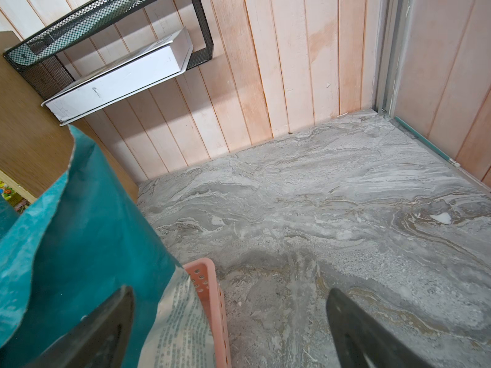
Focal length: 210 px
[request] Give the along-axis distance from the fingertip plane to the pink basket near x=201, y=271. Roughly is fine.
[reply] 6in
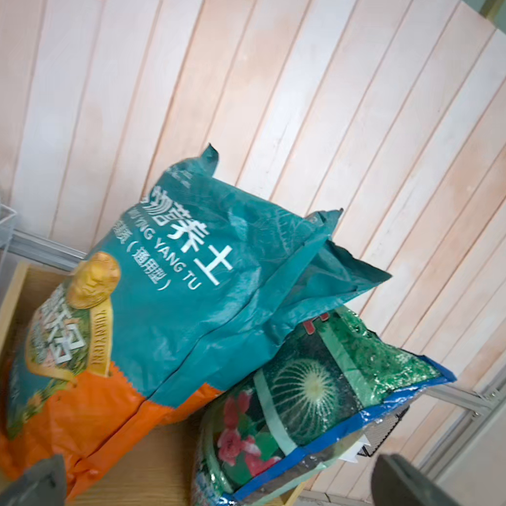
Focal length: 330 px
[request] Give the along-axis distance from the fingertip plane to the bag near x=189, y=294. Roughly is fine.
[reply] 6in
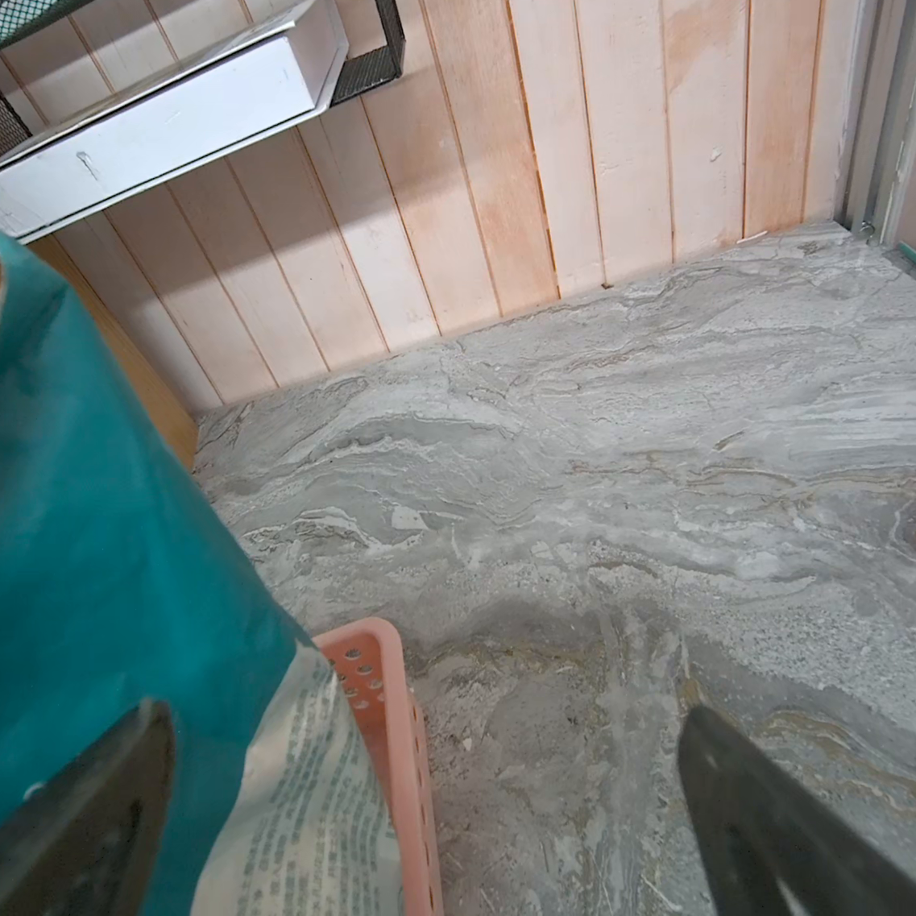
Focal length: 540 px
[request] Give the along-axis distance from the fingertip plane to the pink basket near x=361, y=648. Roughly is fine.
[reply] 6in
